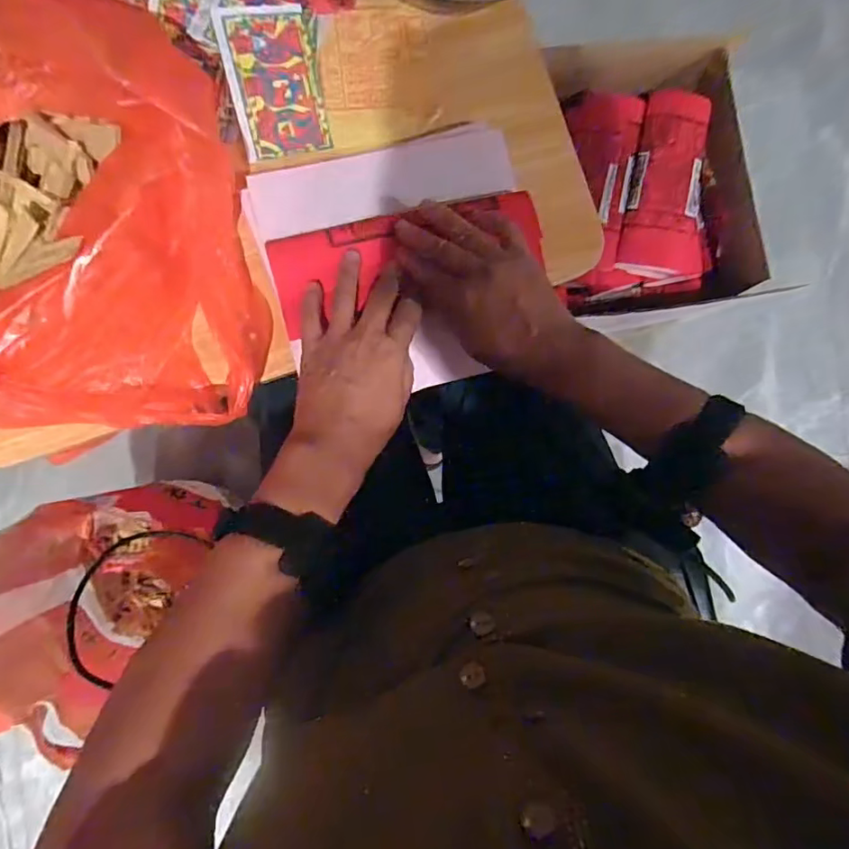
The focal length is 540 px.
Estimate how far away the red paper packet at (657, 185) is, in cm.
67.5
